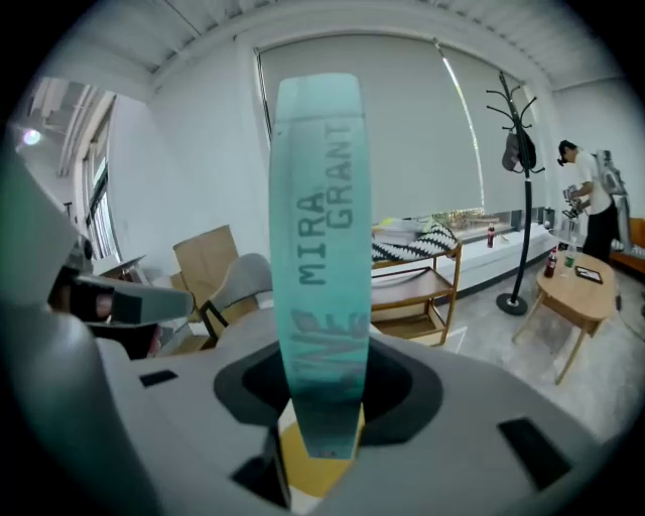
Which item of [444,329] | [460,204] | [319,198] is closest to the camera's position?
[319,198]

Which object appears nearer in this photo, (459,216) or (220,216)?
(220,216)

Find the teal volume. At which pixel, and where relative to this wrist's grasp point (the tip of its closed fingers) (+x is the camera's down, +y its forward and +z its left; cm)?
[318, 251], offset (-5.6, -5.2, -0.4)

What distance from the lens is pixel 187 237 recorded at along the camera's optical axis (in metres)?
0.955

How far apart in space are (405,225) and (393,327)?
760 millimetres

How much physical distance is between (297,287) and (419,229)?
64.8 cm

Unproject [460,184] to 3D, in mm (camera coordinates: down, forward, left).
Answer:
(-622, 962, -1118)

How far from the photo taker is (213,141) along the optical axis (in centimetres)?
74.6

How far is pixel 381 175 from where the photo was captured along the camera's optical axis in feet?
3.235

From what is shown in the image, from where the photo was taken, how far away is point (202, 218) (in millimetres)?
916

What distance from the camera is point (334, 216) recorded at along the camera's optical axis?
0.054 meters

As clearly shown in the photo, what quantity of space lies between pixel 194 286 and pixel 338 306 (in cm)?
150.6

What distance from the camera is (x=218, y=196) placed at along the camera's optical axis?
0.871 meters

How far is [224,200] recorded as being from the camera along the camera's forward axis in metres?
0.881

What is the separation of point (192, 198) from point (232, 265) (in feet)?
2.022

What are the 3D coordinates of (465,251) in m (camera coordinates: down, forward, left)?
(-0.064, 1.092, -1.241)

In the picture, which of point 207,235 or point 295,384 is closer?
point 295,384

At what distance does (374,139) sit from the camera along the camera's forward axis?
89.8 centimetres
